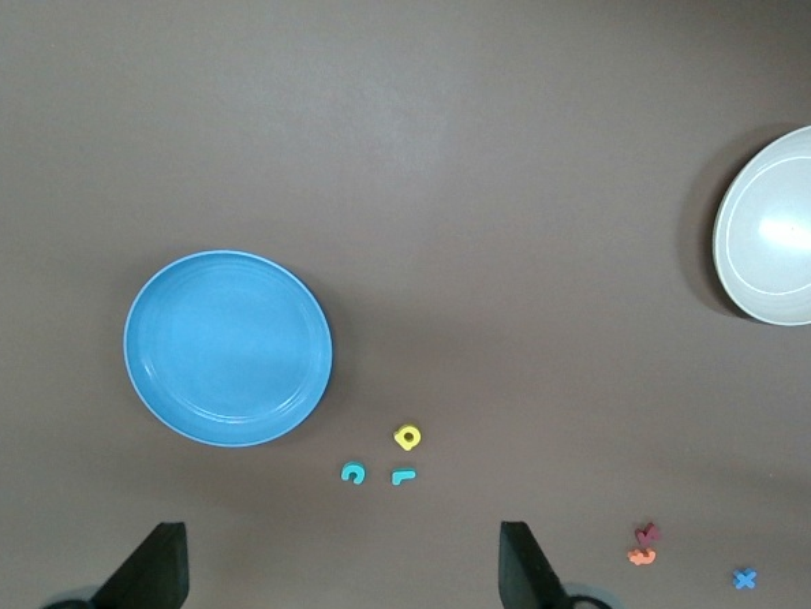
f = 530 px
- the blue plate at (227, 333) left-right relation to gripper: Left
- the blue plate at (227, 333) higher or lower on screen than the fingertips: Higher
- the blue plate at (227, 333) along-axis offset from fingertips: 36.5 cm
